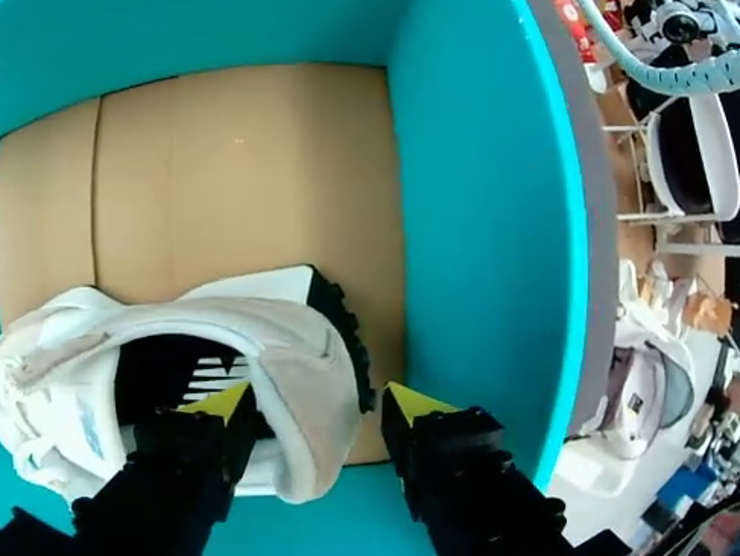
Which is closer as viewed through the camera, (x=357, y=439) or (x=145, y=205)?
(x=145, y=205)

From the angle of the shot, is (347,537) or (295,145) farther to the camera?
(295,145)

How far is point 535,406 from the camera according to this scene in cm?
8.2

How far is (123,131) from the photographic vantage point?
0.503 feet

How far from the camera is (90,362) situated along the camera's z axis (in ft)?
0.27

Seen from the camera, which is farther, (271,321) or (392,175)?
(392,175)

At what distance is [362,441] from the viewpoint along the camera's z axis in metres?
0.20

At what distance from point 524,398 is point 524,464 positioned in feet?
0.07

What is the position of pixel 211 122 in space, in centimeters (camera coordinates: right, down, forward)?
(-9.7, -9.8, 16.7)

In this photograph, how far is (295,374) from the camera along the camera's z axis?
88 millimetres

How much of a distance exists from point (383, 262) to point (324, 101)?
4.31 inches

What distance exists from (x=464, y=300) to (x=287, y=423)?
0.09 meters

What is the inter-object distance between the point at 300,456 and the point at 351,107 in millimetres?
192

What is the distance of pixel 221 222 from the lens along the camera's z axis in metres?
0.17

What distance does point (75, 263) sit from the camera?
0.15 metres

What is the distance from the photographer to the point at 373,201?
19.3cm

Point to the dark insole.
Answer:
(166, 363)

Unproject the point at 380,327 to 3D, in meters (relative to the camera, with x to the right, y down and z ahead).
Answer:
(0.007, 0.031, 0.201)
